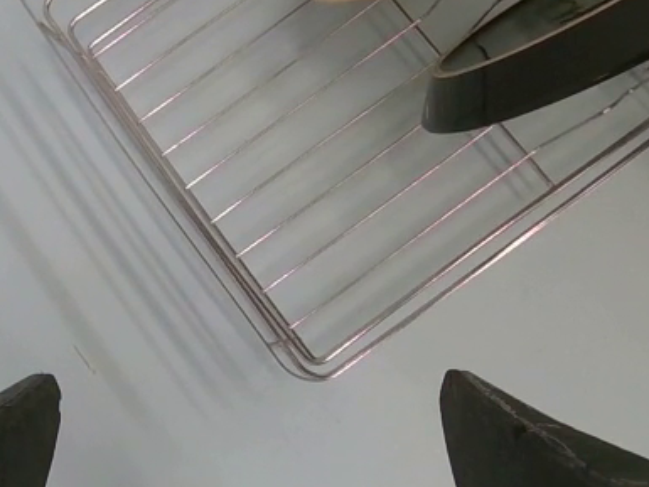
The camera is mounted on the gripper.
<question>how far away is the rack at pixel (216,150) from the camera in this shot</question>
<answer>47.4cm.</answer>
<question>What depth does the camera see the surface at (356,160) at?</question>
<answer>47.5cm.</answer>
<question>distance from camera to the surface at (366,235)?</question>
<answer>46.3cm.</answer>
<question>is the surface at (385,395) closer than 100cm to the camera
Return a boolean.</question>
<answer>True</answer>
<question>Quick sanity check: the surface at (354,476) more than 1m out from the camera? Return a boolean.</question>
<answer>False</answer>
